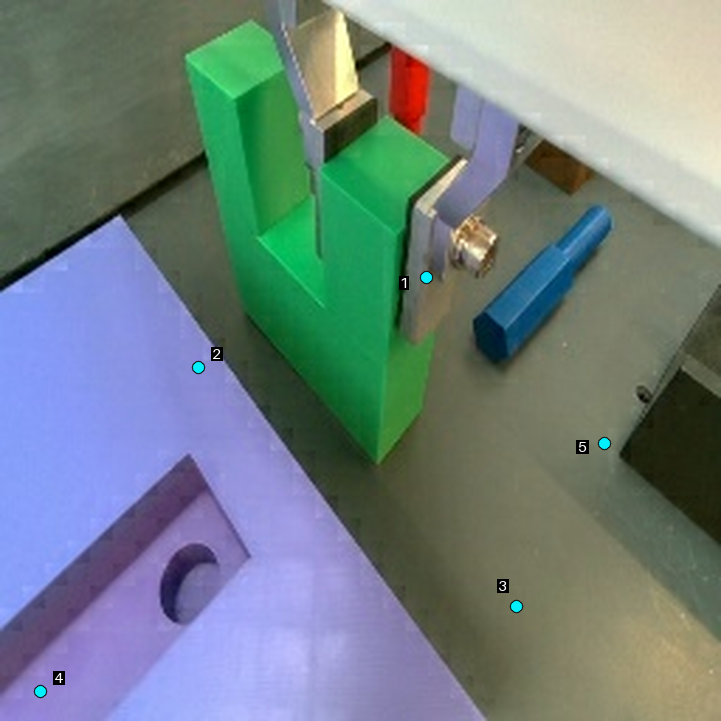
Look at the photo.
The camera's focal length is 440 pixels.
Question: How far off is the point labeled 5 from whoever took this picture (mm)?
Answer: 196 mm

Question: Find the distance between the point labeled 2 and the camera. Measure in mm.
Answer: 152 mm

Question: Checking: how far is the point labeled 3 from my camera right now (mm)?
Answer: 165 mm

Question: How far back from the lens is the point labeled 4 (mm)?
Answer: 125 mm

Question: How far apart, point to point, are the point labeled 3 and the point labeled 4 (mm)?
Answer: 156 mm

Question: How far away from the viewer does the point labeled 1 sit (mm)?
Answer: 124 mm

